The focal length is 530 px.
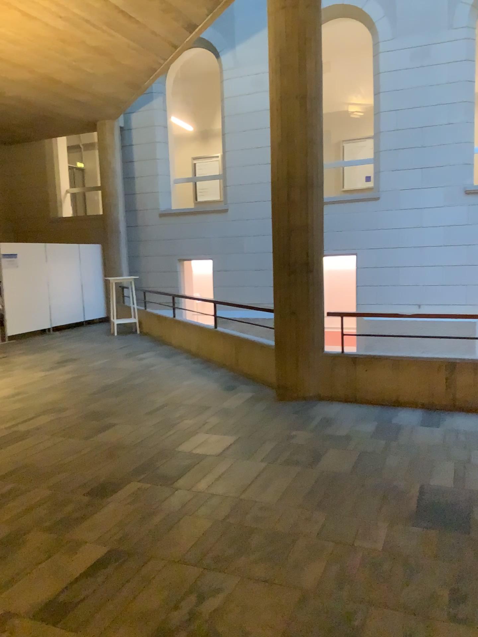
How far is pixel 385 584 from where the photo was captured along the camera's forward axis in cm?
246

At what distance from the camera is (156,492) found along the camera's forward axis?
3479 millimetres

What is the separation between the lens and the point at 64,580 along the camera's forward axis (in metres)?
2.57

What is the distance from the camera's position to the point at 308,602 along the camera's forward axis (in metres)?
2.36

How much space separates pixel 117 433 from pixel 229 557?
2214 millimetres

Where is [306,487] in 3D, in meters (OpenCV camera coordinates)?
(0.45, 1.16, 3.48)

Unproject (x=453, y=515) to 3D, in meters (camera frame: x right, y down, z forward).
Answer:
(1.24, 1.18, 3.06)

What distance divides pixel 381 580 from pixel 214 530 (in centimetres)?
94

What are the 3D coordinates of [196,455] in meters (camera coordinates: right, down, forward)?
(-0.32, 1.12, 4.11)

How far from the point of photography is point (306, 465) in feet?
12.6

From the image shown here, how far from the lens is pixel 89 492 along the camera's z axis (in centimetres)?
351

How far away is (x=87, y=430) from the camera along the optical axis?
4.74 m

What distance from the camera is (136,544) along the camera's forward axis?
285 centimetres

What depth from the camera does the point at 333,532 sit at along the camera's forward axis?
2918 mm
